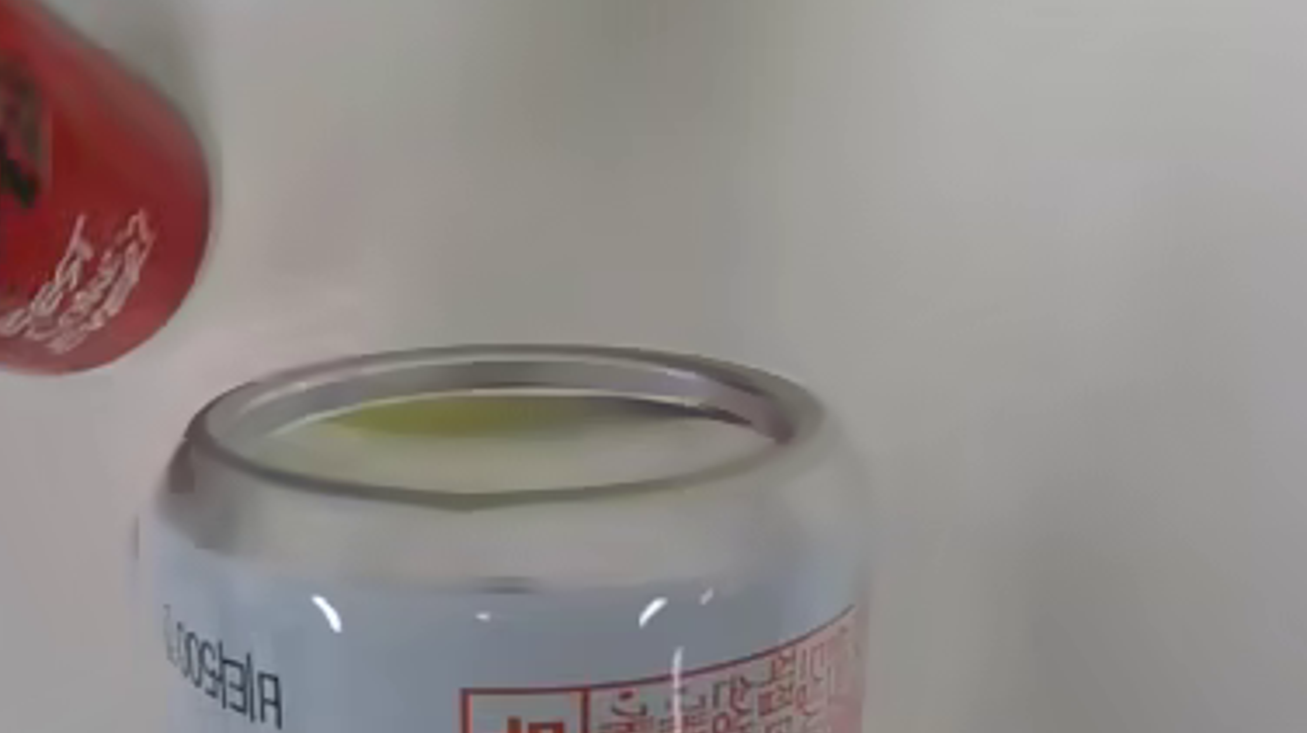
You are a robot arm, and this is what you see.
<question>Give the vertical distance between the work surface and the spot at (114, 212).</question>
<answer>It's 3.7 cm up.</answer>
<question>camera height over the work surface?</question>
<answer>The camera is at 21.0 cm.</answer>
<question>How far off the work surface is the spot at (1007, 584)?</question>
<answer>It's 0.0 cm up.</answer>
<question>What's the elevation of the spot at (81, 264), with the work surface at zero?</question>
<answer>Its height is 4.0 cm.</answer>
